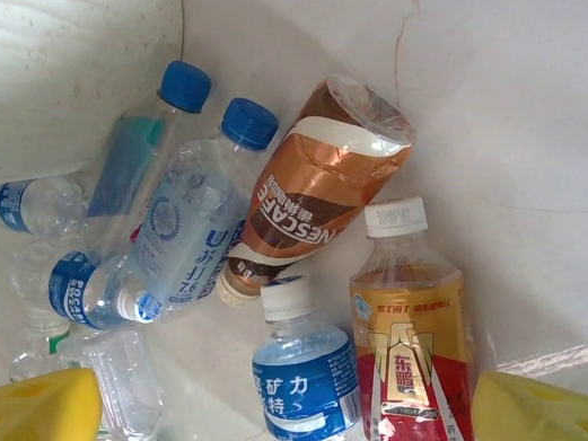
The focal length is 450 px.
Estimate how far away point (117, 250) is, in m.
0.325
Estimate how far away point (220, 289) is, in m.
0.302
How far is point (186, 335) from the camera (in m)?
0.374
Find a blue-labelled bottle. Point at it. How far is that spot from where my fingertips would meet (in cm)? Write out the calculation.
Where the fingertips would meet: at (287, 391), depth ≈ 9.4 cm
Blue-labelled bottle: at (194, 222), depth ≈ 26.9 cm
Forward = object depth − fingertip depth = 26.9 − 9.4 = 17.5 cm
Right of the fingertips ≈ -5.4 cm
Down from the fingertips ≈ -4.0 cm
Straight-line distance = √(forward² + right² + down²) = √(17.5² + (-5.4)² + (-4.0)²) = 18.7 cm
